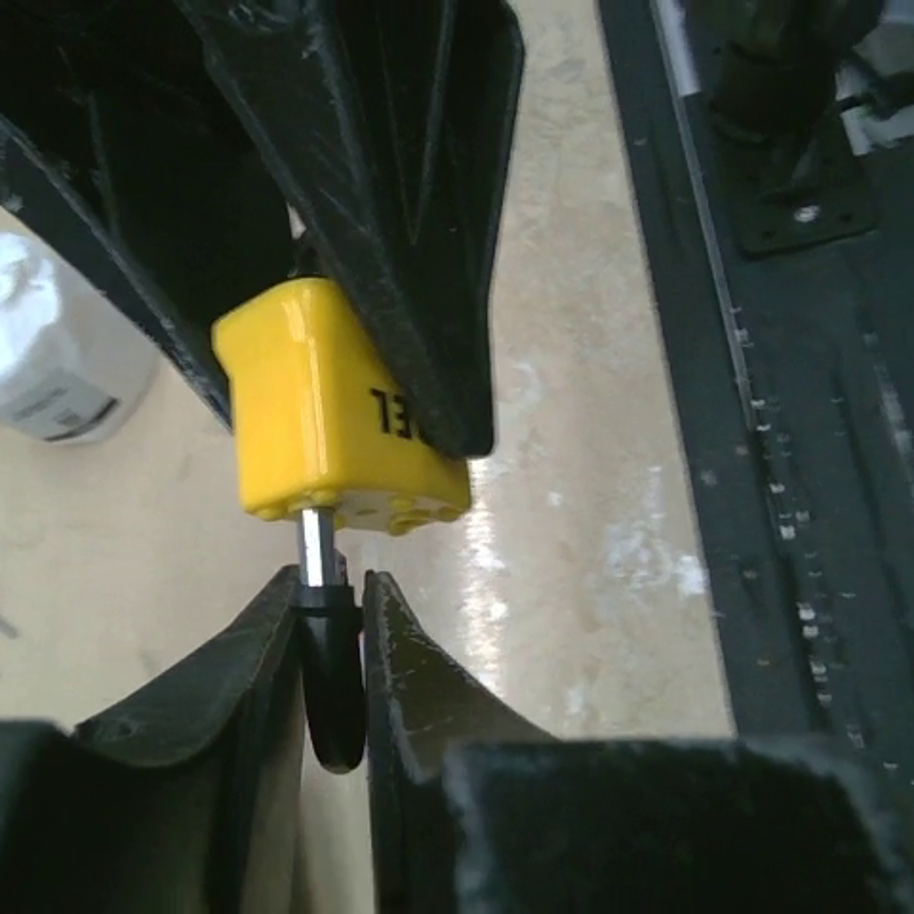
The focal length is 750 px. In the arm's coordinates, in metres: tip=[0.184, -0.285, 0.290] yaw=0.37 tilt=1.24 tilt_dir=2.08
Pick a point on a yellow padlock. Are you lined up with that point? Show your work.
Yellow padlock: at (324, 427)
Where the gripper would land if lowered vertically: (537, 688)
Error right in the picture ≈ 0.015 m (measured parallel to the ground, though from here the point appears left of the landing spot)
Error up in the picture ≈ 0.014 m
Picture right, in the arm's axes = (cos(yaw), sin(yaw)) = (cos(0.37), sin(0.37)) = (0.932, 0.362)
Picture up, in the arm's axes = (-sin(yaw), cos(yaw)) = (-0.362, 0.932)
Move = error right * picture right + error up * picture up = 0.015 * (0.932, 0.362) + 0.014 * (-0.362, 0.932) = (0.009, 0.018) m
Target = tip + move = (0.184, -0.285) + (0.009, 0.018) = (0.193, -0.267) m
Distance to move = sqrt(0.009^2 + 0.018^2) = 0.02012 m
Lined up (within 0.02 m)? 0.02012 >= 0.02, so no
